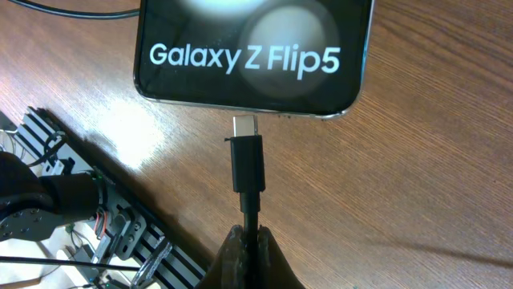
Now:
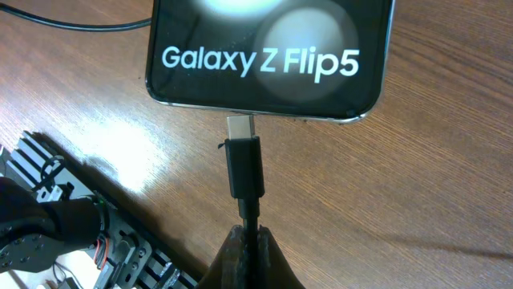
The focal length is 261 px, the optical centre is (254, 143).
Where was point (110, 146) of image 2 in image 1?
[108, 123]
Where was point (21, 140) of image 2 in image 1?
[26, 115]
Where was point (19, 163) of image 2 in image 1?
[25, 137]
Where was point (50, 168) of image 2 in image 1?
[52, 143]
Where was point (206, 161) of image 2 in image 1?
[199, 141]
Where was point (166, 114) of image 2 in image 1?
hidden
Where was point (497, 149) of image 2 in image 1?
[492, 137]
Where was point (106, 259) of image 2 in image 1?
[104, 231]
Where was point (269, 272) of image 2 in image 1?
on the gripper
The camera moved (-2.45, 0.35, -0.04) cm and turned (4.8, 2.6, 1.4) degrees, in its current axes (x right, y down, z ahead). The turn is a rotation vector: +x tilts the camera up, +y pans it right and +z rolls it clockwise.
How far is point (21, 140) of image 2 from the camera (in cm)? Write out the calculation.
Same point in image 1: (26, 115)
Lens distortion: small
Corrected for the turn = (26, 115) rotated by (-4.8, -2.6, -1.4) degrees = (5, 142)
Shift in x = 5 - 21 = -16 px
Pixels from centre = 5 - 254 = -249 px
Depth = (focal length * move right - pixels from centre * move ahead) / shift = (261 * (-2.45) - (-249) * (-0.04)) / (-16) = (-639.45 - 9.96) / (-16) = -649.41 / (-16) = 40.6 cm
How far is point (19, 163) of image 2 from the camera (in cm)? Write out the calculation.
Same point in image 1: (25, 137)
Lens distortion: small
Corrected for the turn = (25, 137) rotated by (-4.8, -2.6, -1.4) degrees = (3, 165)
Shift in x = 3 - 19 = -16 px
Pixels from centre = 3 - 254 = -251 px
Depth = (focal length * move right - pixels from centre * move ahead) / shift = (261 * (-2.45) - (-251) * (-0.04)) / (-16) = (-639.45 - 10.04) / (-16) = -649.49 / (-16) = 40.6 cm
